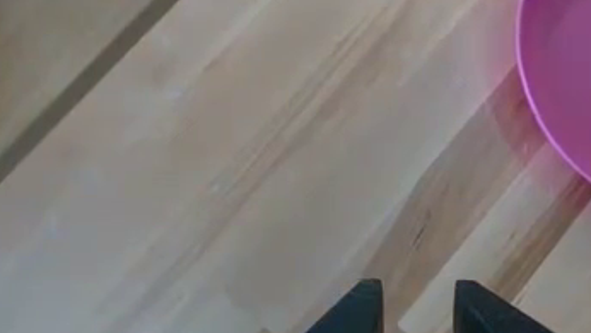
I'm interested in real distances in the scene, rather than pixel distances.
### Distance of the spot at x=205, y=253 relative to the spot at x=118, y=135?
Somewhere around 82 mm.

### How far off is the spot at x=205, y=253 from whoever took this picture?
Close to 316 mm.

### Find the real distance, not the image one, between the spot at x=287, y=146 and the spot at x=508, y=77.
They're about 141 mm apart.

### I need to know if the spot at x=118, y=135 is closer than 800 mm to the camera. (Y/N)
Y.

### How much distance separates the camera from the spot at x=480, y=163?
It's 321 mm away.

### Range to the spot at x=101, y=118?
Around 331 mm.

### how far between the spot at x=101, y=118 and the spot at x=480, y=163
About 219 mm.

